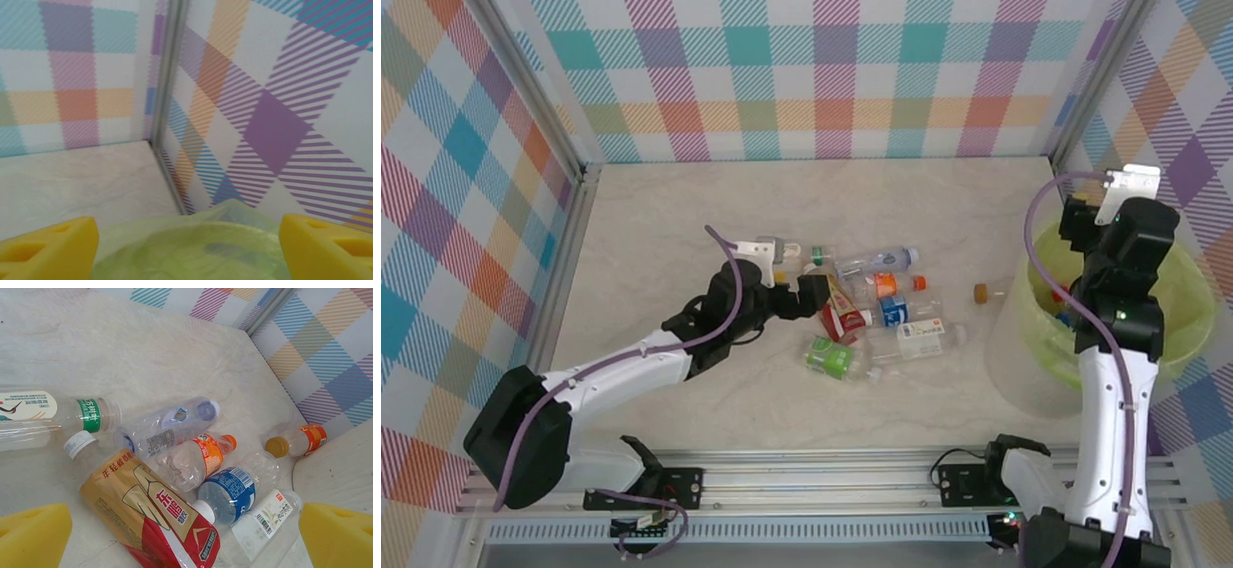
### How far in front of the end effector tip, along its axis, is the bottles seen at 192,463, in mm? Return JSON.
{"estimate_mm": 161}

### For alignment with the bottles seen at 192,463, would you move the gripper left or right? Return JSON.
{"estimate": "right"}

